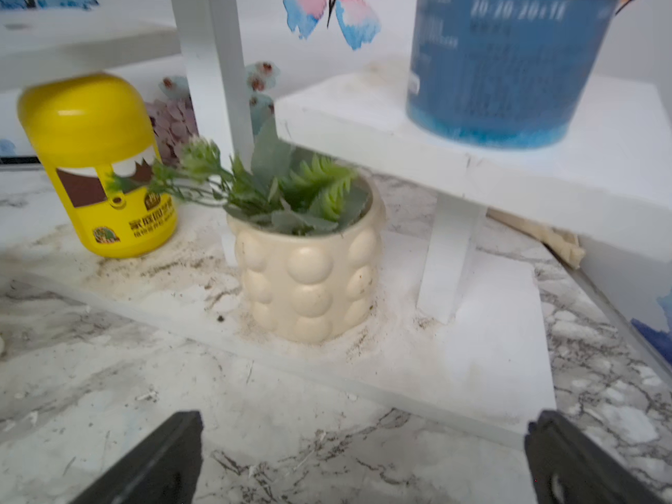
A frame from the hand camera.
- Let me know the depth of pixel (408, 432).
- I'd say 211 millimetres.
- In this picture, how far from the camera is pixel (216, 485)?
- Its depth is about 191 millimetres.
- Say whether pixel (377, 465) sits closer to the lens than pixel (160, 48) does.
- Yes.
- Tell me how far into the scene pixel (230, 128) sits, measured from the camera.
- The camera is 216 millimetres from pixel (230, 128).
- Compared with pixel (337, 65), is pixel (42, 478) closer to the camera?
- Yes.
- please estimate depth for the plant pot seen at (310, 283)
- Maybe 200 millimetres.
